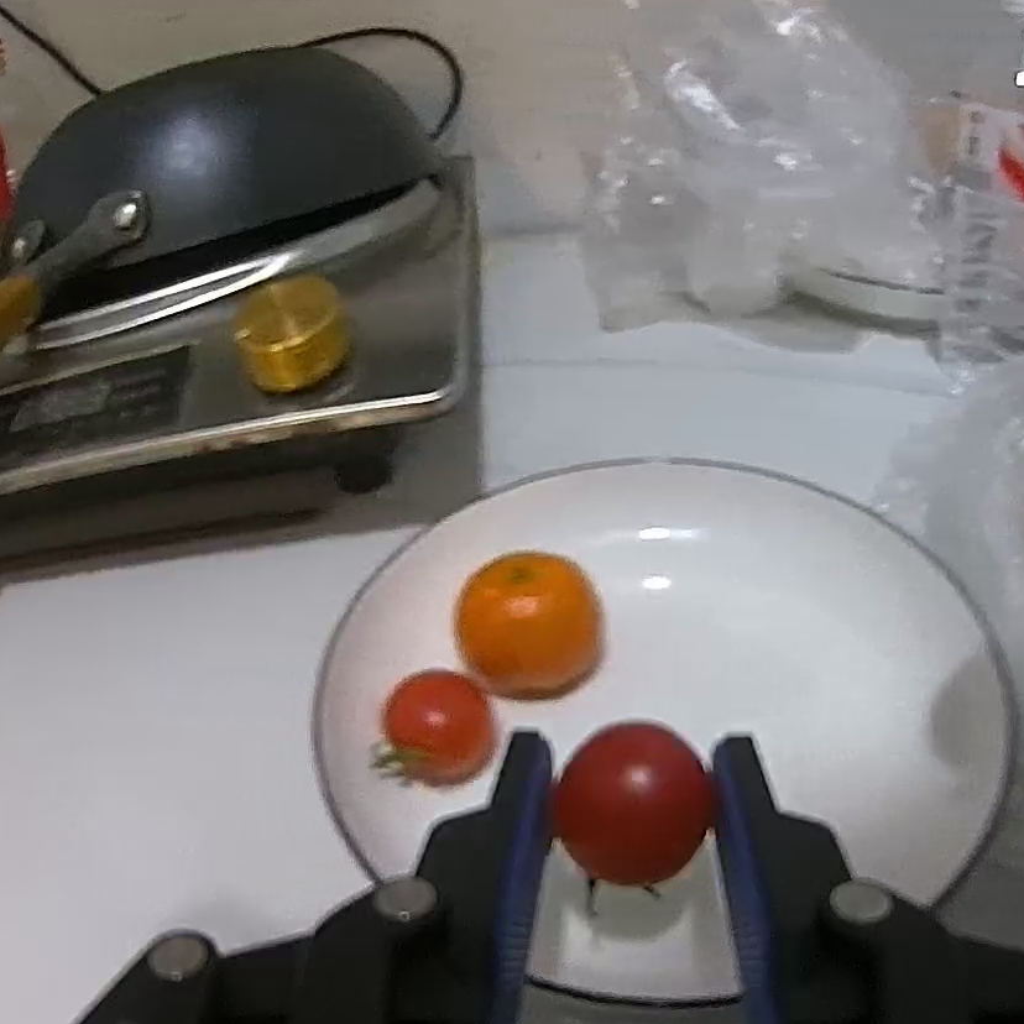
**Question:** Which vertical line of a 3x3 composition grid lies farther from the induction cooker: right or left?
**Answer:** Right

**Question:** Which half of the photo would a careless crop have to discard to lose the upturned black wok, right or left?
**Answer:** Left

**Question:** If a radar at the camera scanned the scene, which of the upturned black wok or the small tomato at pixel [438, 725] would give the longer echo delay?
**Answer:** The upturned black wok

**Question:** If the robot finishes with the upturned black wok and moves on to the red tomato at pixel [633, 818], is its sideways motion in the image to the left or right?
**Answer:** Right

**Question:** If a radar at the camera scanned the scene, which of the induction cooker or the red tomato at pixel [633, 818] would give the shorter echo delay?
**Answer:** The red tomato

**Question:** Does `assert z(the induction cooker) >= z(the red tomato at pixel [633, 818])` pass, with z the distance along the camera's optical axis?
**Answer:** Yes

